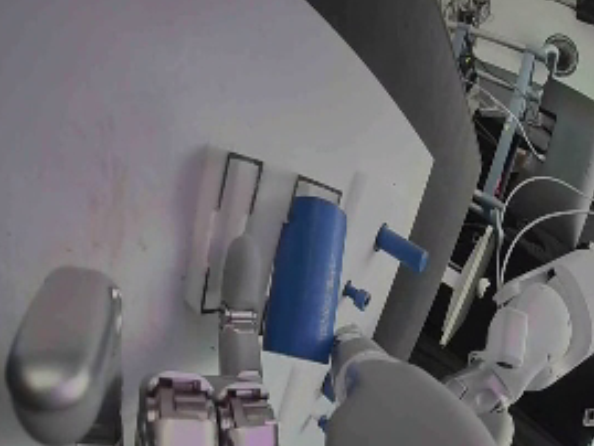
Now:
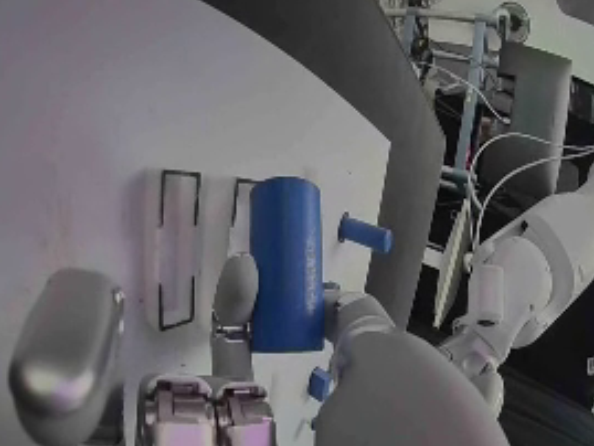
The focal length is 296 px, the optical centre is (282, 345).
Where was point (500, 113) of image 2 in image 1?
[536, 148]
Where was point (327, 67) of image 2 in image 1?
[389, 75]
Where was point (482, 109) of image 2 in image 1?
[519, 140]
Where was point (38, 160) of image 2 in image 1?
[97, 113]
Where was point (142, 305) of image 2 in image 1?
[185, 286]
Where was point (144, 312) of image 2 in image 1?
[186, 293]
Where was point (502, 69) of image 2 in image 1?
[544, 105]
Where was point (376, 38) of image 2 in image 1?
[437, 54]
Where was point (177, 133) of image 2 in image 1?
[243, 114]
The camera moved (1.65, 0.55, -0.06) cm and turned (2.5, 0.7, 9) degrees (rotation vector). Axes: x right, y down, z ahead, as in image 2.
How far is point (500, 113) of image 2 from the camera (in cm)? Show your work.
Match in image 1: (536, 148)
Lens distortion: too large to triangulate
Estimated depth ≈ 96.5 cm
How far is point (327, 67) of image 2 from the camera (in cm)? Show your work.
Match in image 1: (389, 75)
Lens distortion: too large to triangulate
Estimated depth ≈ 17.6 cm
